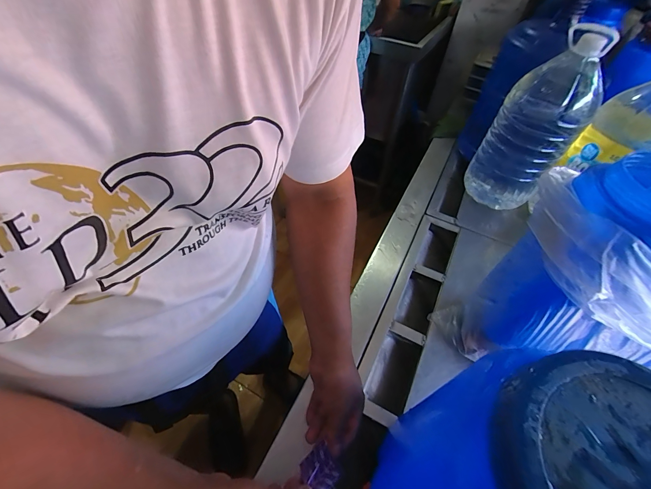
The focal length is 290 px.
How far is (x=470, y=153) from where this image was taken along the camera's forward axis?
1.01 meters

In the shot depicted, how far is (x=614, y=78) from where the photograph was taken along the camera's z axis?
0.77 metres

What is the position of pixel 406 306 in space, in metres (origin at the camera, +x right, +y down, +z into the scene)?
(0.203, 0.155, 0.732)

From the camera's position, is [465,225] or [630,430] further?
[465,225]

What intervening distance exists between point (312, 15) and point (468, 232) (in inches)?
31.56

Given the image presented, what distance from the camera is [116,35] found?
14.1 centimetres

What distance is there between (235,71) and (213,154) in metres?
0.05

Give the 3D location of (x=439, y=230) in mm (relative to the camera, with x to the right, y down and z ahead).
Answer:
(340, -42, 873)

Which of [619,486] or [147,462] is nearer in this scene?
[619,486]

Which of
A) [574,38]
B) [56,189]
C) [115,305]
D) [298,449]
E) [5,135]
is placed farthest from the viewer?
[574,38]

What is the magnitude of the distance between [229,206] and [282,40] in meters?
0.12

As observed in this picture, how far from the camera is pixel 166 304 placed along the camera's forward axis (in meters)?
0.24

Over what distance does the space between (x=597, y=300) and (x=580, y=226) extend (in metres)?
0.09

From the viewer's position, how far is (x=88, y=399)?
10.88 inches

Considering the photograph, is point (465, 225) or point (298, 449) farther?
point (465, 225)

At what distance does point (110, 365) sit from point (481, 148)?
997mm

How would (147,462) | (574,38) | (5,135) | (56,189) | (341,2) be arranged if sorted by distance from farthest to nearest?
(574,38)
(147,462)
(341,2)
(56,189)
(5,135)

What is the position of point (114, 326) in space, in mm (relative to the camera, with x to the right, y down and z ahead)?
(-168, 65, 233)

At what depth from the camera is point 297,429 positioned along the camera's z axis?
0.53 meters

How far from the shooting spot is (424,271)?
75.0 centimetres

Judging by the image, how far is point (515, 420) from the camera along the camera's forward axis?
0.15 metres

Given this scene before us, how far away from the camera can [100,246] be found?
0.641ft

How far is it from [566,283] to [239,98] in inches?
15.80
